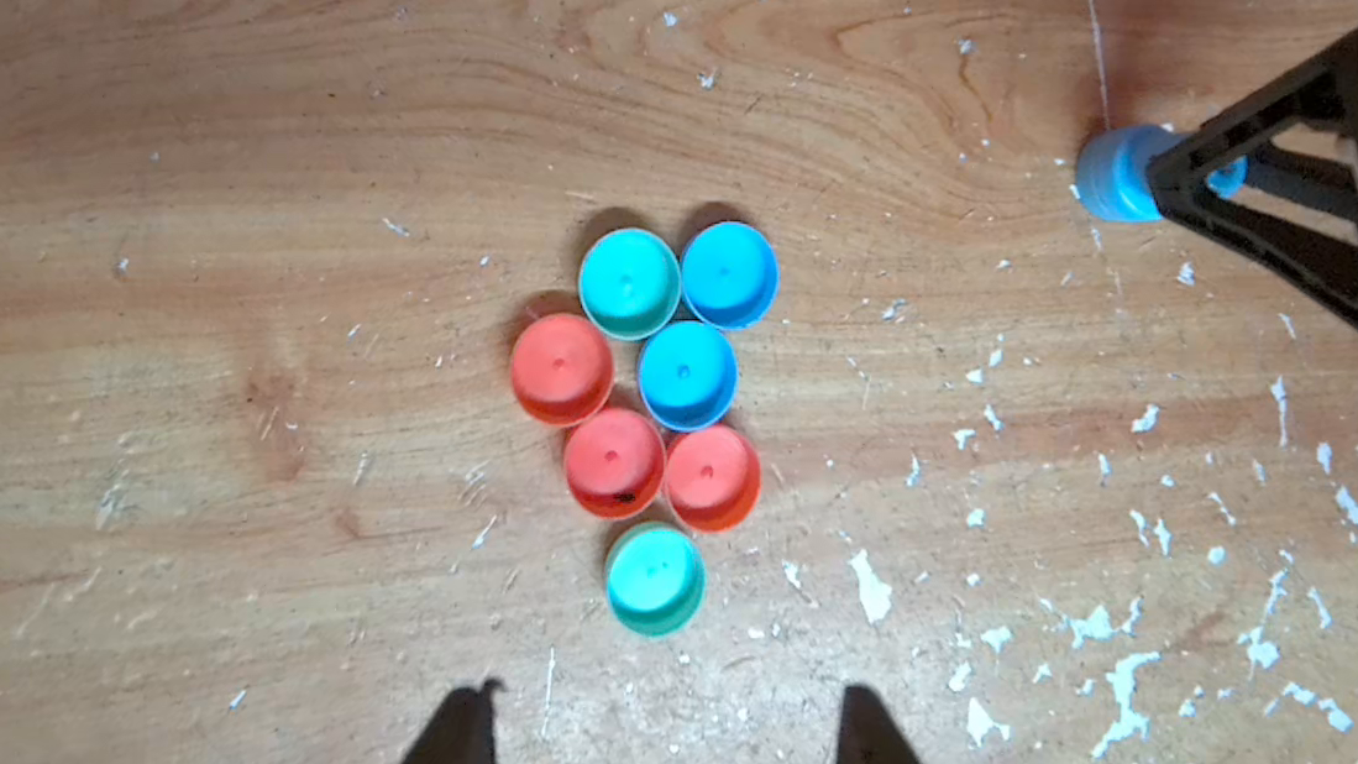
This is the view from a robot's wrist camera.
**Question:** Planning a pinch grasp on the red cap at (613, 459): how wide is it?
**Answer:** 0.026m

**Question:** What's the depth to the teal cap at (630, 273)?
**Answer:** 0.216m

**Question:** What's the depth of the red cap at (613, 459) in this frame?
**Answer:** 0.216m

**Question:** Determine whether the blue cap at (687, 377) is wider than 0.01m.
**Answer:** yes

